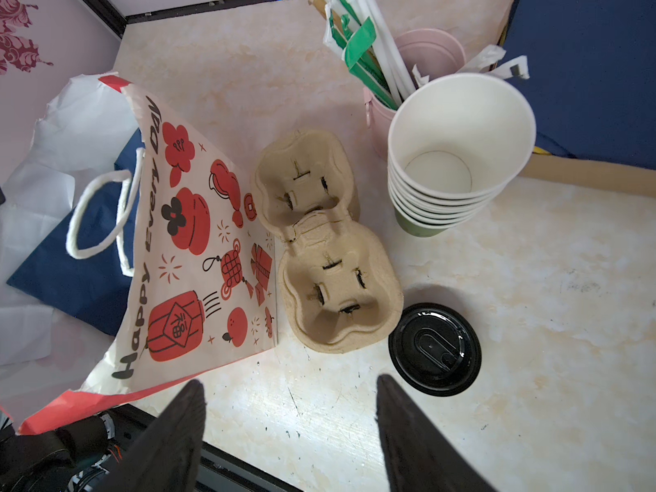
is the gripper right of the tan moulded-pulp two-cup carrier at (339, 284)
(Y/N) N
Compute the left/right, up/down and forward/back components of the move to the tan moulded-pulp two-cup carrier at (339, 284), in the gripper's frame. right 5.0 centimeters, down 8.6 centimeters and forward 18.0 centimeters
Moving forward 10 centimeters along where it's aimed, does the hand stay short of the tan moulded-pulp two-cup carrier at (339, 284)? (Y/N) Y
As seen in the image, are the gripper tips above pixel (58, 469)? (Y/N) Y
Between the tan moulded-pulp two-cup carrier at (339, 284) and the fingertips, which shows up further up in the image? the tan moulded-pulp two-cup carrier at (339, 284)
